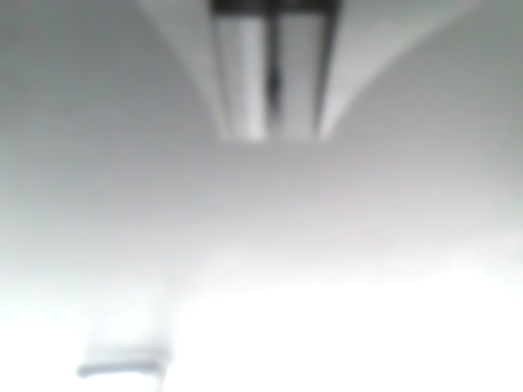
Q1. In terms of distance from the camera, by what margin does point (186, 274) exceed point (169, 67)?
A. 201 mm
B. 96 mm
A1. A

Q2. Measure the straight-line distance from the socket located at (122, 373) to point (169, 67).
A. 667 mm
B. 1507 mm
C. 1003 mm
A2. A

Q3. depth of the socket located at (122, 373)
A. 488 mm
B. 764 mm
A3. B

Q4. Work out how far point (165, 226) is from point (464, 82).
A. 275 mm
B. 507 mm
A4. A

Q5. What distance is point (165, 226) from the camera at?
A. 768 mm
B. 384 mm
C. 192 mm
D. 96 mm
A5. B

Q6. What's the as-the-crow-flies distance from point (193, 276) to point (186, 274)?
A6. 11 mm.

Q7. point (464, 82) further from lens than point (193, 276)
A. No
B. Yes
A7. A

